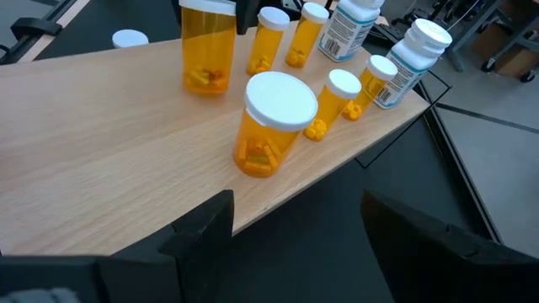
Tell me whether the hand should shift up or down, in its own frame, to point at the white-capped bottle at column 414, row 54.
It's up in the gripper's frame.
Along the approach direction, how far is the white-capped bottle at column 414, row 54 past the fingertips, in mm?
About 176 mm, forward only.
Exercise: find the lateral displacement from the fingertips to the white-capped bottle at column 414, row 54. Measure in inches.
I'd say 4.9 in right.
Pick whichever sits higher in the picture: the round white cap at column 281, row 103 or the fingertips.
In the picture, the round white cap at column 281, row 103 appears higher than the fingertips.
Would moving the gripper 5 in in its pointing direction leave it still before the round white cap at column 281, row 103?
No
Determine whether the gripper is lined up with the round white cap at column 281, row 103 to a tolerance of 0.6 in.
No
